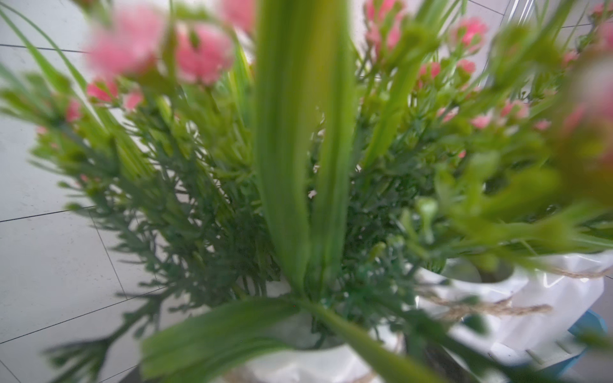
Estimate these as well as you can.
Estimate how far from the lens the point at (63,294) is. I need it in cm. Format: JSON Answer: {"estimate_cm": 23.9}
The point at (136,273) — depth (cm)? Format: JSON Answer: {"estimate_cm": 26.9}
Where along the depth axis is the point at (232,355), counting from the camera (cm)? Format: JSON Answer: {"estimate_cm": 9.2}
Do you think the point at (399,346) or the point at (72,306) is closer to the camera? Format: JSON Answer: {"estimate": "point at (399,346)"}
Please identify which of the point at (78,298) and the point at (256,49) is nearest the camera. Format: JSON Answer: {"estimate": "point at (256,49)"}
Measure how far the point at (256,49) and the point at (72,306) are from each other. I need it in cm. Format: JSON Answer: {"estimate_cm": 35.0}
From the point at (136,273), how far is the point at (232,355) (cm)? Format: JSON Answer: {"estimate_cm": 25.1}
